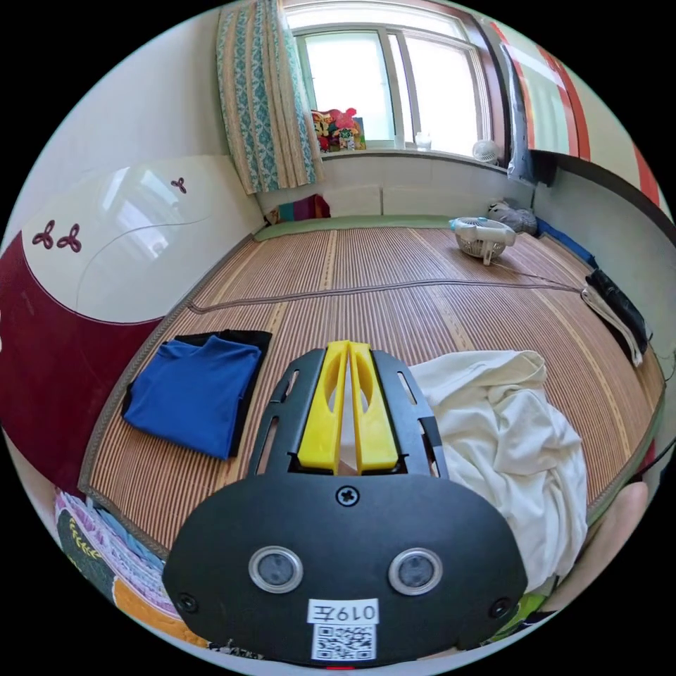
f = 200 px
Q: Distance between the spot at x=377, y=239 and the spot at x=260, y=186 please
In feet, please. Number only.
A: 3.8
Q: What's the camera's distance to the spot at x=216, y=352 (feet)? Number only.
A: 1.5
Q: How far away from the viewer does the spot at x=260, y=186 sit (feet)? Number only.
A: 4.2
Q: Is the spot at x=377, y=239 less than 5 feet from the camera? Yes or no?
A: Yes
